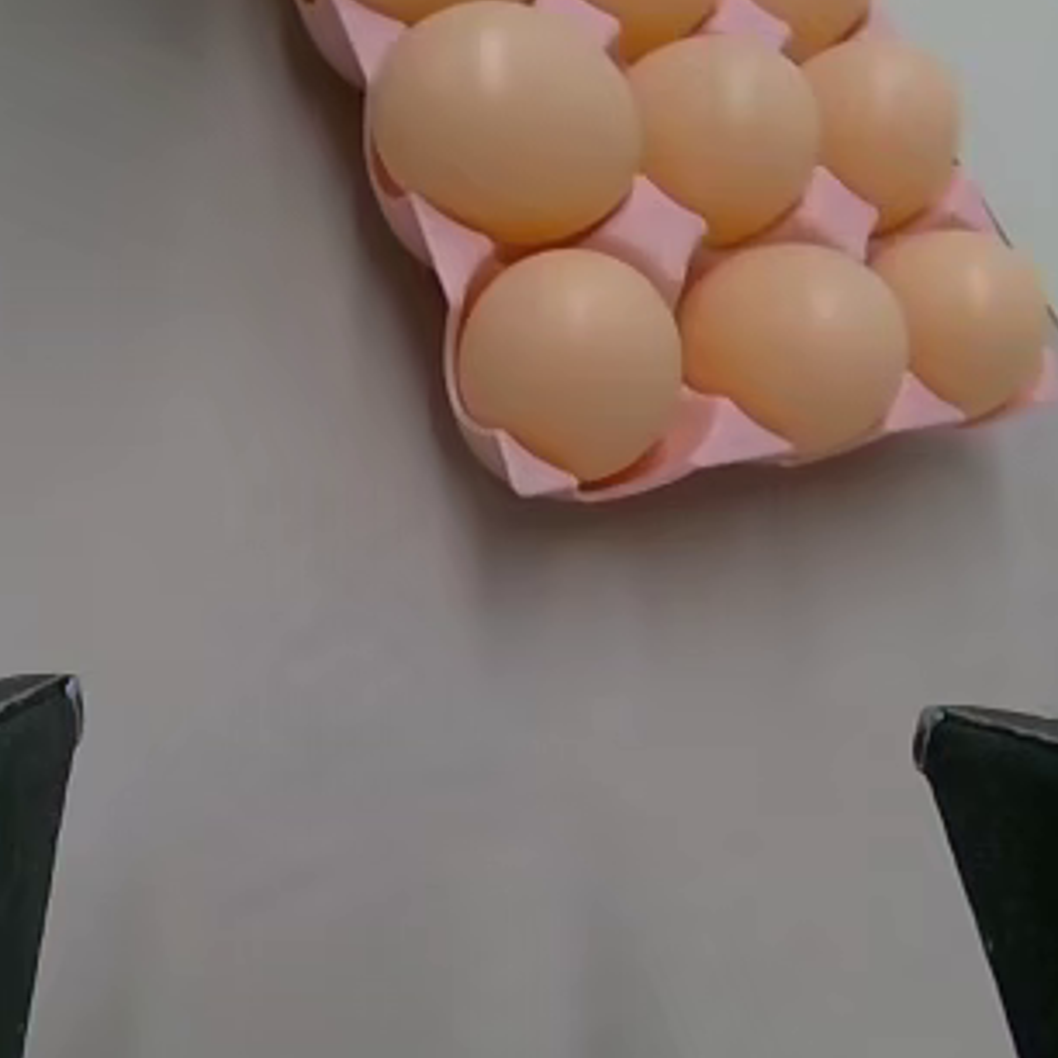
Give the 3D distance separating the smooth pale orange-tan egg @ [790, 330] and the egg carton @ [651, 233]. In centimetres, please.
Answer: 3.0 cm.
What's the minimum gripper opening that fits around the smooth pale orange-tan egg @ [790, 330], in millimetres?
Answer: 41 mm.
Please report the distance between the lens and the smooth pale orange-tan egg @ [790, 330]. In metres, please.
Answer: 0.244 m.
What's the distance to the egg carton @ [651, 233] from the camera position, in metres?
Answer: 0.247 m.
